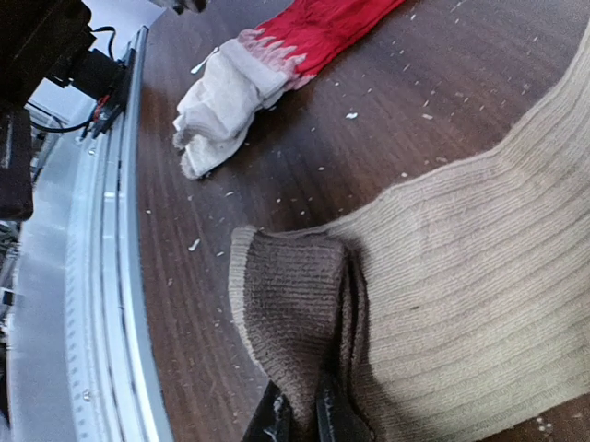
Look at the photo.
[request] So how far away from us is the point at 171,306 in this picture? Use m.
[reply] 0.153 m
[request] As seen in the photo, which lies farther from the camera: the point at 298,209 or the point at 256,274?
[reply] The point at 298,209
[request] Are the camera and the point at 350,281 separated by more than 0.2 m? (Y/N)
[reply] N
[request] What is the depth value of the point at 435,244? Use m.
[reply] 0.090 m
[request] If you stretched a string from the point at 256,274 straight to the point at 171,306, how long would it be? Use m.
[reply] 0.086 m
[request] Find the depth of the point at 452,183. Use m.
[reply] 0.094 m
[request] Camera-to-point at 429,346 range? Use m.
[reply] 0.080 m
